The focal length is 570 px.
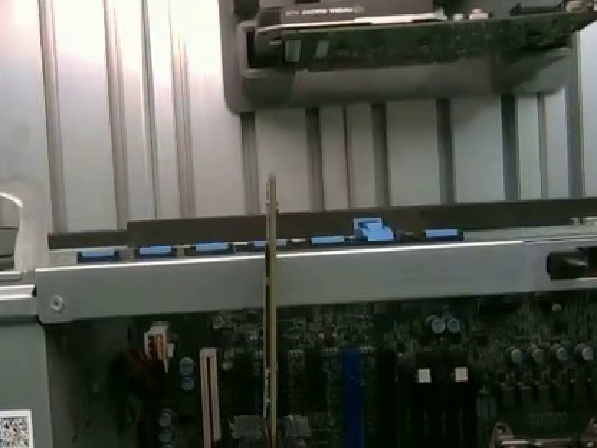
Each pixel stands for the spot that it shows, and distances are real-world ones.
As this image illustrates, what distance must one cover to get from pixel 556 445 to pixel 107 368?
26.1cm

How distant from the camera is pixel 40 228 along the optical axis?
0.682 ft

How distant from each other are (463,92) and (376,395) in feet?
0.62

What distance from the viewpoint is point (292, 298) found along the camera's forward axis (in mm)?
178

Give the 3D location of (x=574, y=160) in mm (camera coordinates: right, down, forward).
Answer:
(168, -38, 366)

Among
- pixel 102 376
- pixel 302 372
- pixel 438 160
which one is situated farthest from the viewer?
pixel 438 160

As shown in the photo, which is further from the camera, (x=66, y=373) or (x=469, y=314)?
(x=469, y=314)

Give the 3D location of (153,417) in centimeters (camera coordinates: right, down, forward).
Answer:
(-8.3, 11.1, 31.4)

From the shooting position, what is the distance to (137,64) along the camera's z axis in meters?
0.34

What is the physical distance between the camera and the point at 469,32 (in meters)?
0.29

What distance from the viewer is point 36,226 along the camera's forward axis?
205 millimetres

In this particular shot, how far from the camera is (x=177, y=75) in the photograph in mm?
342

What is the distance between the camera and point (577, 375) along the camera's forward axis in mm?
345

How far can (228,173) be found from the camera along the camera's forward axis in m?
0.34

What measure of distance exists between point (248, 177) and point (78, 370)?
6.67 inches

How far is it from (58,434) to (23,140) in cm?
21.1

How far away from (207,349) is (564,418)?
21.4 cm

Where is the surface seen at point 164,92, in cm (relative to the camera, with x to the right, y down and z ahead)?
(-8.2, -8.0, 34.1)

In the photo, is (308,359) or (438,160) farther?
(438,160)

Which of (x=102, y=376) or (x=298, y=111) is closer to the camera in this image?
(x=102, y=376)

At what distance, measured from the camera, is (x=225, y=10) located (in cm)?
33.9

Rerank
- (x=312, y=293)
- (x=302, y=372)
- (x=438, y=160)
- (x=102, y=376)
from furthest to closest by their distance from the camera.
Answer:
(x=438, y=160), (x=302, y=372), (x=102, y=376), (x=312, y=293)

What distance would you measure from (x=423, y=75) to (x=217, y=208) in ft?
0.48
